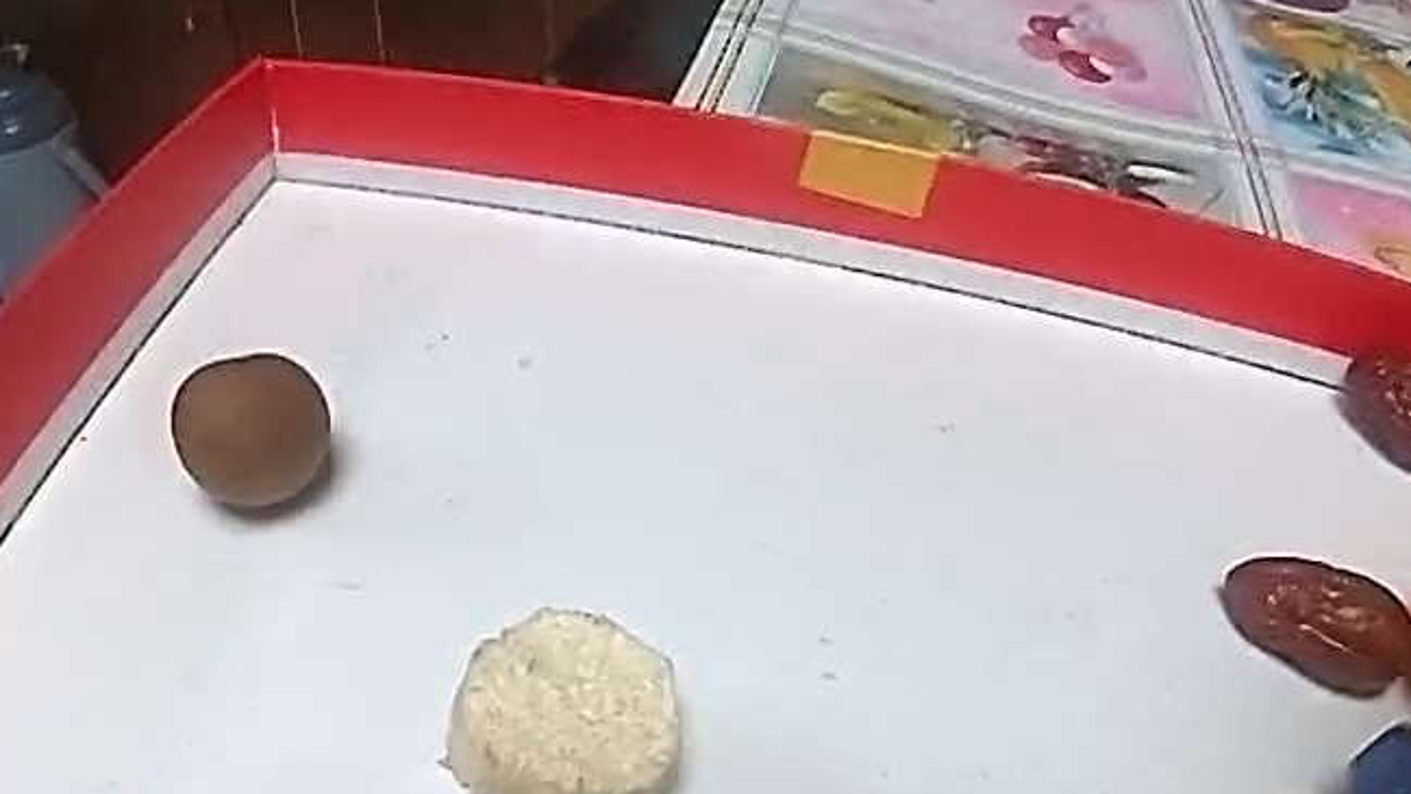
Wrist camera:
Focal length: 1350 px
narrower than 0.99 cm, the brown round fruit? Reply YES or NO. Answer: NO
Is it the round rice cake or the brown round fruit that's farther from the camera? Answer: brown round fruit
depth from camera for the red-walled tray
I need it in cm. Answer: 21.1
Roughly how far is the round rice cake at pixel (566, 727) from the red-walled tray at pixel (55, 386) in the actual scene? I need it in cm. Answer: 11.2
